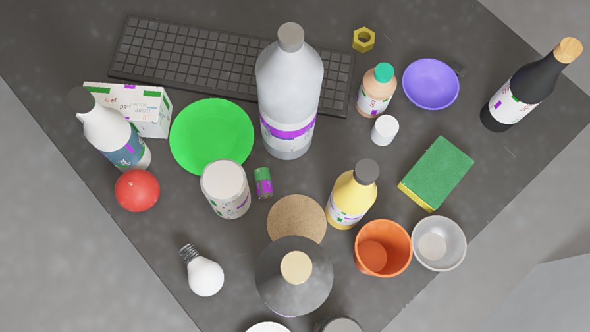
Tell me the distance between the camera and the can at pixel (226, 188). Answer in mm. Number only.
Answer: 666
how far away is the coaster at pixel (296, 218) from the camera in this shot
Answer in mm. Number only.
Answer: 775
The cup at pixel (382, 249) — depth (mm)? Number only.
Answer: 763
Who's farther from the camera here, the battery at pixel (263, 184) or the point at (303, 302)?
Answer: battery at pixel (263, 184)
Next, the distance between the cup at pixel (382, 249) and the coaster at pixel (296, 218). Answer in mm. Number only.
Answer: 149
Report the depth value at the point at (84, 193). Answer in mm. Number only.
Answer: 1471
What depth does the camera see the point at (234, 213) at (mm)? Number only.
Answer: 739
